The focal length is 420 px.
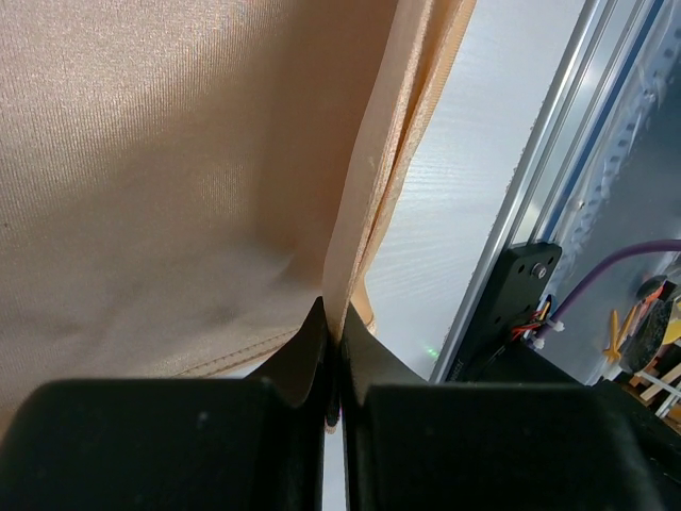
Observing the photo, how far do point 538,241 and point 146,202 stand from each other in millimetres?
249

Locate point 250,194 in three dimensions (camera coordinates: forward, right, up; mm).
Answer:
(128, -28, 19)

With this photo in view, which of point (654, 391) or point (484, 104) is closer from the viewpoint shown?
point (484, 104)

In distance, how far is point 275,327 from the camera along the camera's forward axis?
164 mm

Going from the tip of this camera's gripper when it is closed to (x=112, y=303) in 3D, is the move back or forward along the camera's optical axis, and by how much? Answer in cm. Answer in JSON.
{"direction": "back", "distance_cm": 3.2}

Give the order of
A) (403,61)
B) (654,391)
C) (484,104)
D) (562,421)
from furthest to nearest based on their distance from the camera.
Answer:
(654,391) → (484,104) → (403,61) → (562,421)

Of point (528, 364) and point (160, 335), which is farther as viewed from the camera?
point (528, 364)

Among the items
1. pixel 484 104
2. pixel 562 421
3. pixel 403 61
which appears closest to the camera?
pixel 562 421

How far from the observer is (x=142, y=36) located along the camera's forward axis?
3.58 inches

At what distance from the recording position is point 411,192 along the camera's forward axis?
0.576 ft

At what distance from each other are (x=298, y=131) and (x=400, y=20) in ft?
0.156

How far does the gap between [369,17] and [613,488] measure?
129 mm

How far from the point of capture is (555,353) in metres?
0.452

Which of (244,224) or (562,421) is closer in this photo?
(562,421)

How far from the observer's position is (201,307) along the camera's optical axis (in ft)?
0.450

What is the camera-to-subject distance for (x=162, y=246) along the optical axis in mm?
118

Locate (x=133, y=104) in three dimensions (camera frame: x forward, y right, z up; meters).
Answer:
(0.096, -0.048, 0.036)

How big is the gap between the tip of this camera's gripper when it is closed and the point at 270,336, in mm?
32

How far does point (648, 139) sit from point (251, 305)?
1.064 feet

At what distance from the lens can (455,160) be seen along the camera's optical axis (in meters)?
0.184

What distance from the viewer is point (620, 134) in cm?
27.4

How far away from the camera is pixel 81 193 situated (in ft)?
0.323

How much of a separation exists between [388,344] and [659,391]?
11.834 ft

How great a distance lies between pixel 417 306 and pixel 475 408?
0.644 ft

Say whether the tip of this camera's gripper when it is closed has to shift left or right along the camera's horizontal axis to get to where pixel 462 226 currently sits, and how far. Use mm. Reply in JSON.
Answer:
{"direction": "right", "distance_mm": 65}

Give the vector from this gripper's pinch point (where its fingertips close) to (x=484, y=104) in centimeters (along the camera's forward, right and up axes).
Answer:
(2.8, 6.5, 8.4)

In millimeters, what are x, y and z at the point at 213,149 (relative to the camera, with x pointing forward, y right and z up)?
(113, -35, 29)
